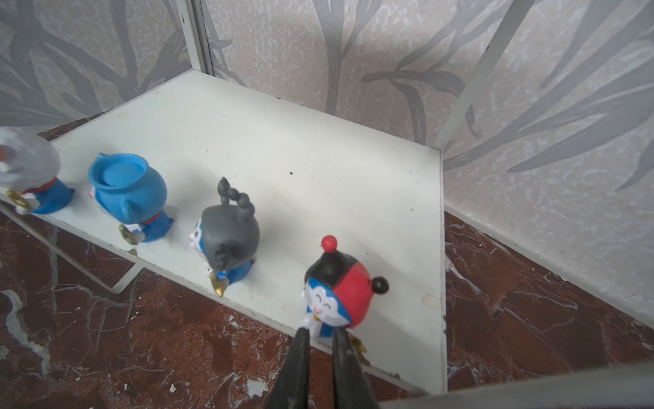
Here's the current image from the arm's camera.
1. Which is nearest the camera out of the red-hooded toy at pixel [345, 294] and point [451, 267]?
red-hooded toy at pixel [345, 294]
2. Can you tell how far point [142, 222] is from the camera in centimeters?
12.0
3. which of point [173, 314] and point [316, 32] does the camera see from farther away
point [316, 32]
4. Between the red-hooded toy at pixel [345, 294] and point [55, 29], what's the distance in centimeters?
65.8
